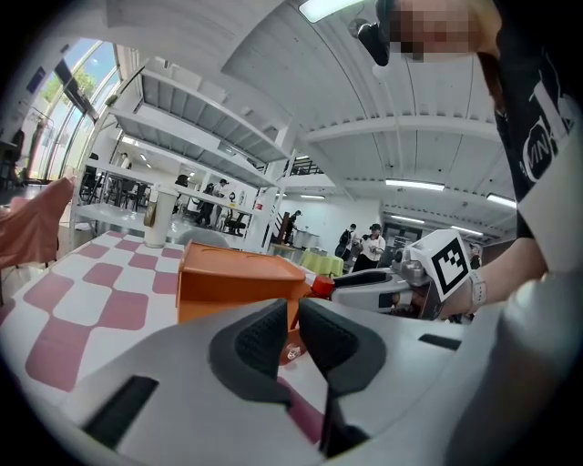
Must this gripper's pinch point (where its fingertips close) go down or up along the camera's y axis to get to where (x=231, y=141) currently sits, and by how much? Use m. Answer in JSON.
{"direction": "up", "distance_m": 1.257}

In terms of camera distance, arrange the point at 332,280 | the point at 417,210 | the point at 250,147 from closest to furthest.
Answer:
1. the point at 332,280
2. the point at 250,147
3. the point at 417,210

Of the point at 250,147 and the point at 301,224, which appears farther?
the point at 301,224

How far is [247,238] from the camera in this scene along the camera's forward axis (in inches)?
80.14

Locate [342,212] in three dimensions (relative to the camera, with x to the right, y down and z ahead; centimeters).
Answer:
(185.4, -72.7, 477.5)

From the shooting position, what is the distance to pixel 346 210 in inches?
185.61

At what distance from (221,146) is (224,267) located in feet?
24.743

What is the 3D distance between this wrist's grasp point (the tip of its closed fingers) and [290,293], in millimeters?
205

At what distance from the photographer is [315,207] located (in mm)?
5340

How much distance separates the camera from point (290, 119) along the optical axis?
6.547 feet

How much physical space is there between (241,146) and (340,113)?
5.182 feet

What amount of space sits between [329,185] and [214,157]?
143.24 inches

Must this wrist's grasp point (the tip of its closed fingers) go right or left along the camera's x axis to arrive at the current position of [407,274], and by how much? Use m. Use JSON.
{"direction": "right", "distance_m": 0.141}

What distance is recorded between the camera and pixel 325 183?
4214mm

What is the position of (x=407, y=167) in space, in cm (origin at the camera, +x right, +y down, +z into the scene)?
(243.5, -136.2, 222.8)

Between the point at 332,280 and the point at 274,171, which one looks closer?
the point at 332,280

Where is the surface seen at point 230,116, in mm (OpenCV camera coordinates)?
(-592, -1116, 1028)

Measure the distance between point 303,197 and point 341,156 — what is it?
2.919 m

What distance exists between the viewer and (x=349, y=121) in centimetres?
176.8

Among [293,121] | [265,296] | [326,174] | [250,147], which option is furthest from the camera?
[326,174]

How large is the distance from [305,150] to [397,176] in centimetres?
222.5

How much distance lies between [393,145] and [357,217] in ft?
9.500

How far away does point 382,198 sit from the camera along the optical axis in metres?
4.201

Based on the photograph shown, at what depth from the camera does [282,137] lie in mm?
2010

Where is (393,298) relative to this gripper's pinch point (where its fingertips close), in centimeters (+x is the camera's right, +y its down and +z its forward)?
(11.3, 2.5, 2.3)

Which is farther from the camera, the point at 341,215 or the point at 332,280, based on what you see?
the point at 341,215

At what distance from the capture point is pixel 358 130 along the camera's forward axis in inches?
66.77
